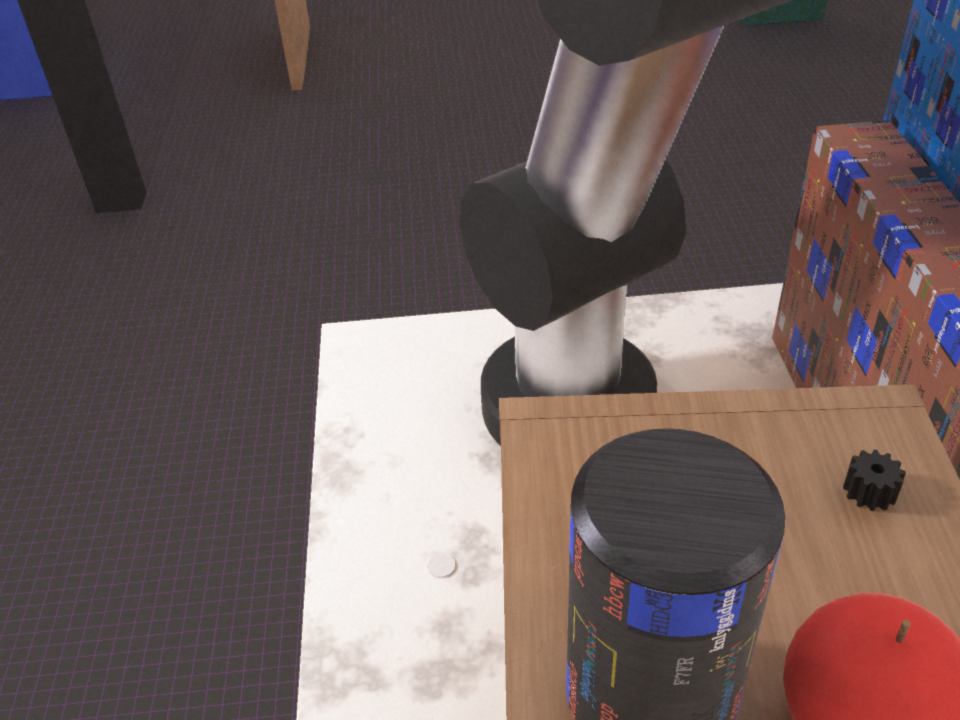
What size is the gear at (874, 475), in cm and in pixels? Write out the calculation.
Physical size ≈ 2.4 cm
Edges: (866, 505), (881, 455)
Apparent size = √((881 - 866)² + (505 - 455)²) = 52 px
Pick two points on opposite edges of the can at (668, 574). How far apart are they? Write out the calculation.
Physical size ≈ 6.3 cm
Edges: (569, 572), (772, 577)
Apparent size = √((772 - 569)² + (577 - 572)²) = 203 px
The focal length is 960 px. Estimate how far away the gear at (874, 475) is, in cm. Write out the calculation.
Depth = focal length · physical size / apparent size = 960 · 2.4 / 52 = 44.3 cm
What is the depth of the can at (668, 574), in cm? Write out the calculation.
Depth = focal length · physical size / apparent size = 960 · 6.3 / 203 = 29.8 cm
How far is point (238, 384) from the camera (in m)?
2.161
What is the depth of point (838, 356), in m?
0.682
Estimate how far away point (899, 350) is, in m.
0.589
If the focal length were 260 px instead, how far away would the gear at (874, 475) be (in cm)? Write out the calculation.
Depth = focal length · physical size / apparent size = 260 · 2.4 / 52 = 12.0 cm
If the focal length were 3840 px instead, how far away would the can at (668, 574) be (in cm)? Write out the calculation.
Depth = focal length · physical size / apparent size = 3840 · 6.3 / 203 = 119.2 cm
